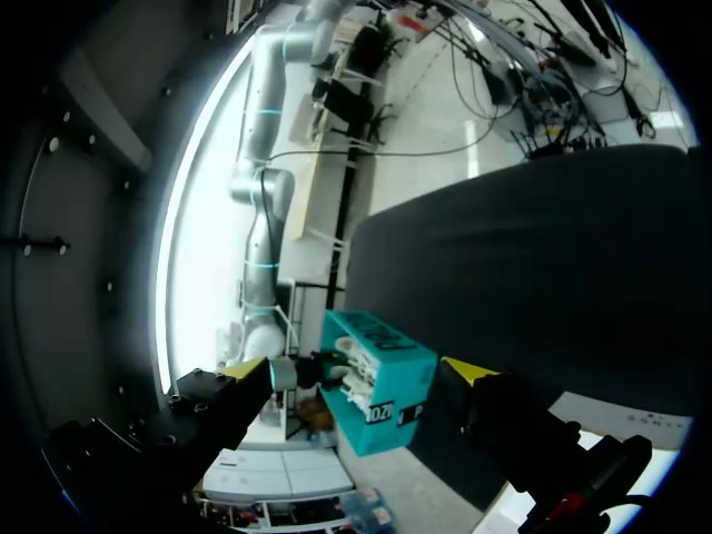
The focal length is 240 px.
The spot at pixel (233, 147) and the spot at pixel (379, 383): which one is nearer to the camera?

Pretty sure it's the spot at pixel (379, 383).

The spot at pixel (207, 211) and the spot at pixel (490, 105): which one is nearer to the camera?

Pretty sure it's the spot at pixel (490, 105).

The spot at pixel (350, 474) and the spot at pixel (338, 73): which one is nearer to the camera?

Pretty sure it's the spot at pixel (350, 474).

